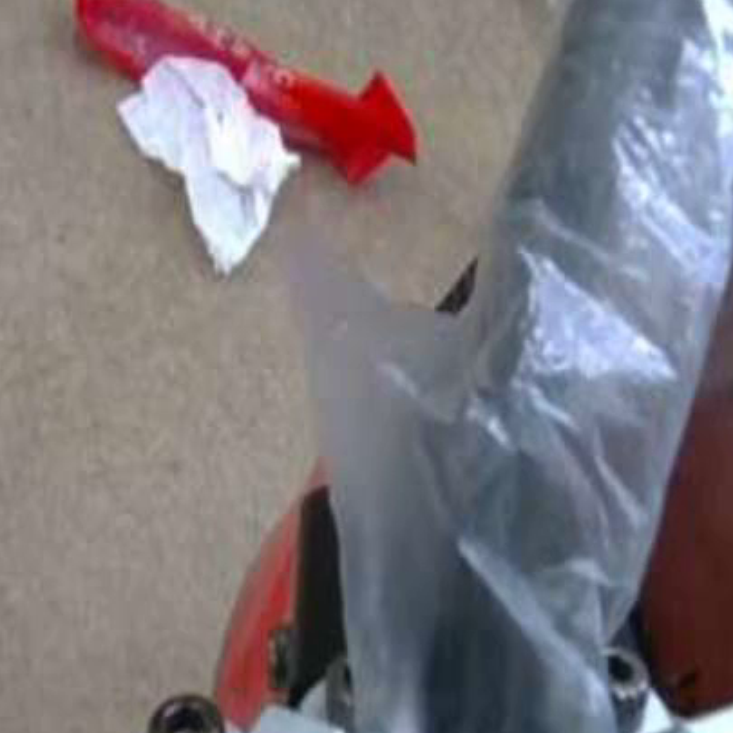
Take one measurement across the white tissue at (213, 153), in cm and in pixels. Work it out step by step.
Actual size ≈ 6.4 cm
Endpoints: (181, 174), (267, 120)
Size in the image = √((267 − 181)² + (174 − 120)²) = 102 px
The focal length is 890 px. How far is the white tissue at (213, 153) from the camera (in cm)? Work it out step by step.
Distance from the camera = focal length × actual size ÷ size in the image = 890 × 6.4 ÷ 102 = 55.8 cm
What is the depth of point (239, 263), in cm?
54.7
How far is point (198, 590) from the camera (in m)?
0.46
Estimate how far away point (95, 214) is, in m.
0.52
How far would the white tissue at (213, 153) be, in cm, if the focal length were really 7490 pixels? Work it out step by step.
Distance from the camera = focal length × actual size ÷ size in the image = 7490 × 6.4 ÷ 102 = 470.0 cm
